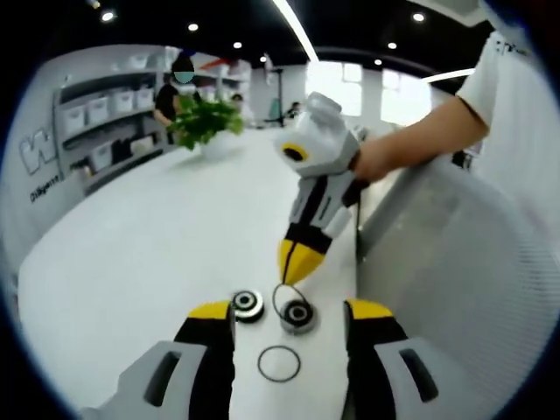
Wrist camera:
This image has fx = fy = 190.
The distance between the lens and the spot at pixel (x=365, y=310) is 8 centimeters.
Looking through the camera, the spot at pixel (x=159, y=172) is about 69 centimeters away.
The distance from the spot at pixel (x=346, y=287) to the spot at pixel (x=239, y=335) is 15 centimeters.
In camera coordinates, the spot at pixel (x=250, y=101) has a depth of 415 centimeters.
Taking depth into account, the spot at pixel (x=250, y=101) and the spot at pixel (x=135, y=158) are 356 centimeters apart.
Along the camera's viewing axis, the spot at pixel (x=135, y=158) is 156 centimeters out.
